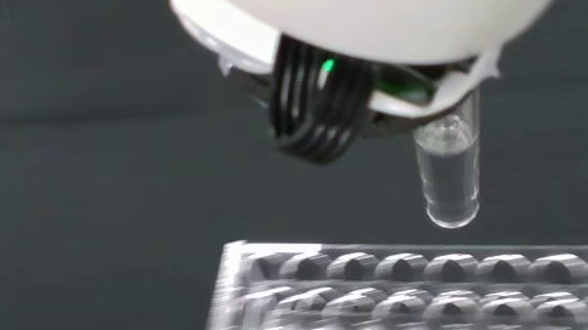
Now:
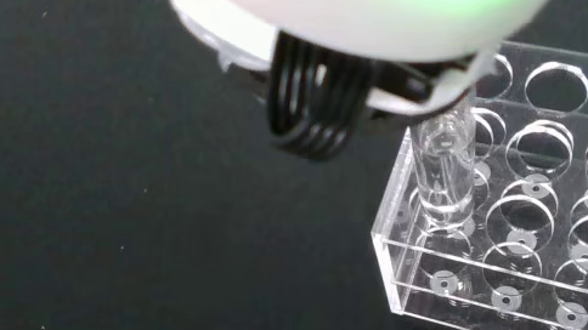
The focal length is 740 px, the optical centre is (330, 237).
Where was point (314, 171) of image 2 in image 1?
out of view
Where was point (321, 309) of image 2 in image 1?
out of view
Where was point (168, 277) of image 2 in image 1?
out of view
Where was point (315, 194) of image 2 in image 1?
out of view
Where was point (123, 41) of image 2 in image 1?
[20, 284]
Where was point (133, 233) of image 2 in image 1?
out of view
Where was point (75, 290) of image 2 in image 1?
out of view
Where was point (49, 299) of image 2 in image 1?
out of view
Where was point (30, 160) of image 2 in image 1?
out of view
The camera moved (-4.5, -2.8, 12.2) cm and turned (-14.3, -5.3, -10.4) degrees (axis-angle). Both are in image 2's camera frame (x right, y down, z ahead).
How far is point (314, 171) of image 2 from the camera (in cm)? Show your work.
Same point in image 1: out of view, so can't triangulate
Estimated depth ≈ 32.5 cm
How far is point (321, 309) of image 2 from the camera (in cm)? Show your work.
Same point in image 1: out of view, so can't triangulate
Estimated depth ≈ 29.9 cm
